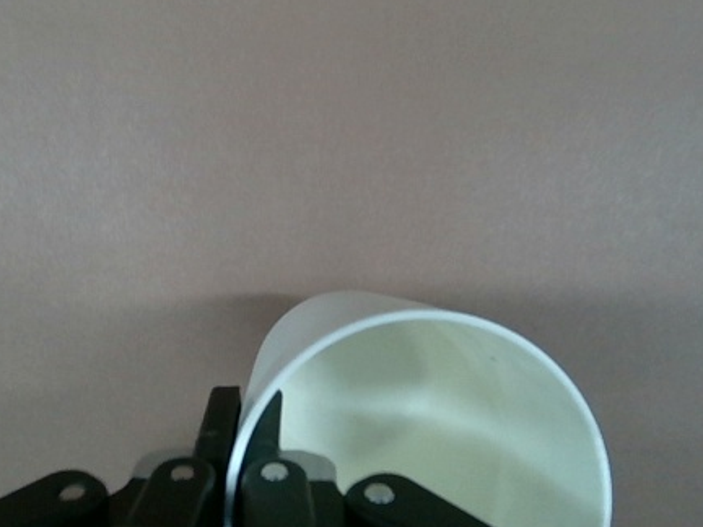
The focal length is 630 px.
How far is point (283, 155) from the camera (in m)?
0.231
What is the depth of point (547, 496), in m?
0.152
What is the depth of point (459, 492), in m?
0.184
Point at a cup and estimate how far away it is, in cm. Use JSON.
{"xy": [435, 397], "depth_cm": 20.4}
